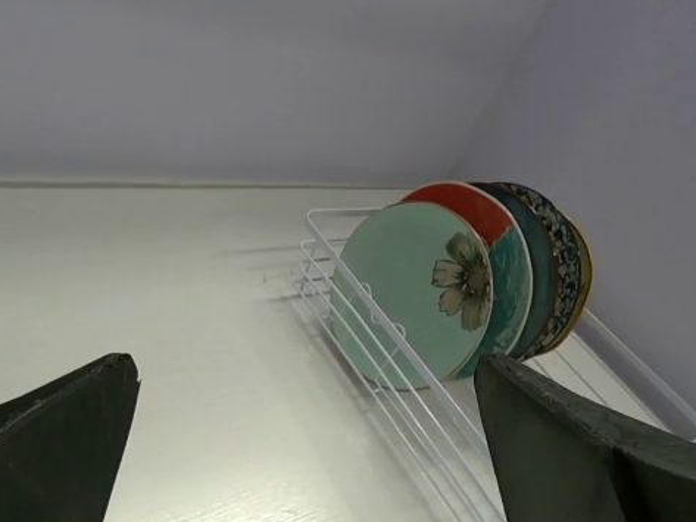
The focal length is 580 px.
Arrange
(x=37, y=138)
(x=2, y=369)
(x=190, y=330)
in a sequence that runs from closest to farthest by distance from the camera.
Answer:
1. (x=2, y=369)
2. (x=190, y=330)
3. (x=37, y=138)

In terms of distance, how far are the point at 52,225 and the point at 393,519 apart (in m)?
0.475

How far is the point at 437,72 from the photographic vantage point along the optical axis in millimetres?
931

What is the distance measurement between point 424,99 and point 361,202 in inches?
7.60

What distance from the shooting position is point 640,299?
2.781ft

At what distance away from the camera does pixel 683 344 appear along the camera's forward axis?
804mm

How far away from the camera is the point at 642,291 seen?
845 mm

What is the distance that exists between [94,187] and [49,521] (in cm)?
70.6

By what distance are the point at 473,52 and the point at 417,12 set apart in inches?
5.77

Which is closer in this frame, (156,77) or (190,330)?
(190,330)

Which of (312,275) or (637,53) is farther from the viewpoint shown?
(637,53)

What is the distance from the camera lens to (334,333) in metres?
0.663

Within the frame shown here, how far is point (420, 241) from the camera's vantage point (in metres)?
0.595

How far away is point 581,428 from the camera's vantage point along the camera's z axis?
0.301ft

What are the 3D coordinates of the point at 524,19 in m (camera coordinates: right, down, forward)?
(0.280, -0.382, 0.948)

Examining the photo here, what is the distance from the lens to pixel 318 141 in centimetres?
90.0

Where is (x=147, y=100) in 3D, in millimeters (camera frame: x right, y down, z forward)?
(-247, -197, 712)

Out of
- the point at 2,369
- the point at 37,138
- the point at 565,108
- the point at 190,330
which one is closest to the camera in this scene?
the point at 2,369

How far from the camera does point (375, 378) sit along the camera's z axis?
23.67 inches

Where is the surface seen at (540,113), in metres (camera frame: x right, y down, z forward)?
(0.311, -0.236, 0.958)

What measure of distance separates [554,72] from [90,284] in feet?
2.485

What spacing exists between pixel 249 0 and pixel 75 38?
0.203 meters

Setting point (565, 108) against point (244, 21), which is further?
point (565, 108)
